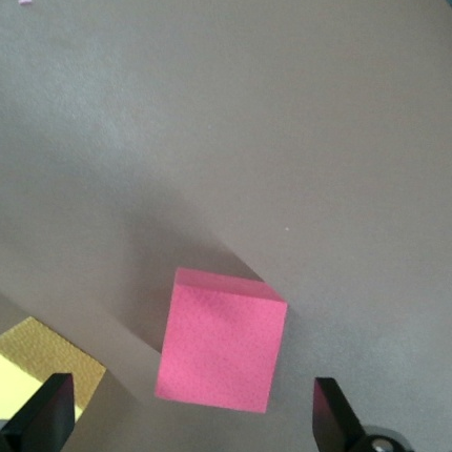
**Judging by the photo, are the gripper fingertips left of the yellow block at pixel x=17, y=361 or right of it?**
right

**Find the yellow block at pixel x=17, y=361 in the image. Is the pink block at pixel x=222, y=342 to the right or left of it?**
right

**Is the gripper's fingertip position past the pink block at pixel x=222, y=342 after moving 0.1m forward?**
yes

